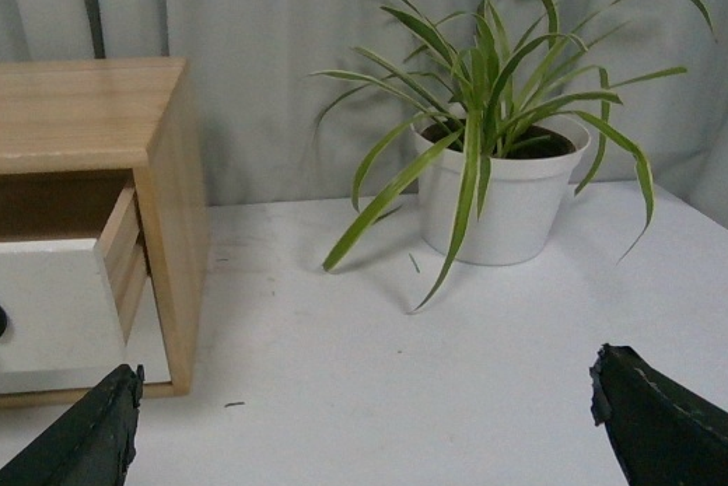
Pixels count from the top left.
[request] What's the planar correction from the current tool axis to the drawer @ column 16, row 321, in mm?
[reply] 155 mm to the left and 111 mm down
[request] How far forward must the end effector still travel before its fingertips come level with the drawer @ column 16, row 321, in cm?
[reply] 15.3 cm
